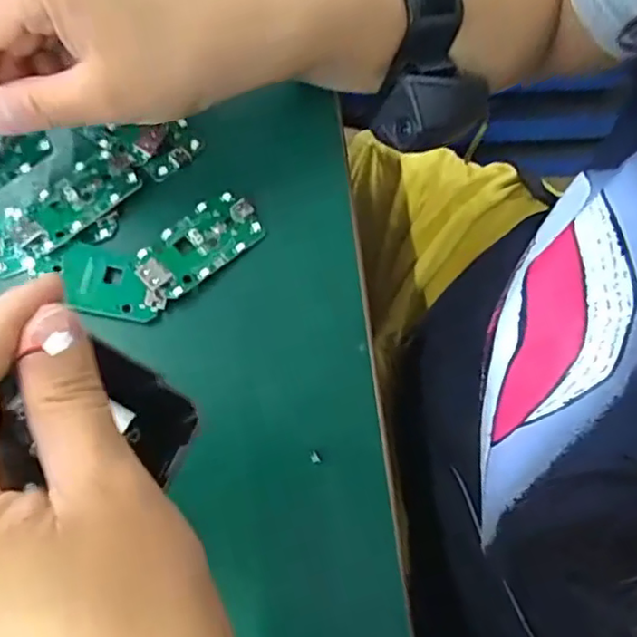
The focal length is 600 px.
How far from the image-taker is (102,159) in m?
0.30

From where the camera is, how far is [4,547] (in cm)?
11.5

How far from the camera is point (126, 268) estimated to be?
0.28 meters

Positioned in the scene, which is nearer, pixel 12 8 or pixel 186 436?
pixel 186 436

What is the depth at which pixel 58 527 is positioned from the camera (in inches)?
4.83

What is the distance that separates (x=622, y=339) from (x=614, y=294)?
0.061ft

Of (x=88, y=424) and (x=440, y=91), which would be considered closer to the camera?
(x=88, y=424)

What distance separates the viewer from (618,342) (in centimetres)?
22.8

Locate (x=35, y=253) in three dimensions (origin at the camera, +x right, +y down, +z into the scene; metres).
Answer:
(-0.131, -0.030, 0.277)

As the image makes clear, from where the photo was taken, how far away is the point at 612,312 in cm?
23.4

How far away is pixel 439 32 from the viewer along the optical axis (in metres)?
0.31

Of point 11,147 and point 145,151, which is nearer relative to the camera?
point 11,147

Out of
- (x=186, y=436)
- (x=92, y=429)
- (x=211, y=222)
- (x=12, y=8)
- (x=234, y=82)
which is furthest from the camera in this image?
(x=211, y=222)

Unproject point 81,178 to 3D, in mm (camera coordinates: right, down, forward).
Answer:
(-115, -67, 295)

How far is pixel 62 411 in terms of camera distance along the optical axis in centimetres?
14.3

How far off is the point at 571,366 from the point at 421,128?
13.5cm

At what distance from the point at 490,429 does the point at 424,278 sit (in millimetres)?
208

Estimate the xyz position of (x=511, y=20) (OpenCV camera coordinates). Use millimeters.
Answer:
(102, -157, 337)

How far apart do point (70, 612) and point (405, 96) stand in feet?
0.86

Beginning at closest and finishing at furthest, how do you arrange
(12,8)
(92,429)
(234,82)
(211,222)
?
(92,429), (12,8), (234,82), (211,222)

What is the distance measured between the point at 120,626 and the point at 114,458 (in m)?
0.04

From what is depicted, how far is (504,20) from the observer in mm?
335

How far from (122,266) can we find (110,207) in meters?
0.03
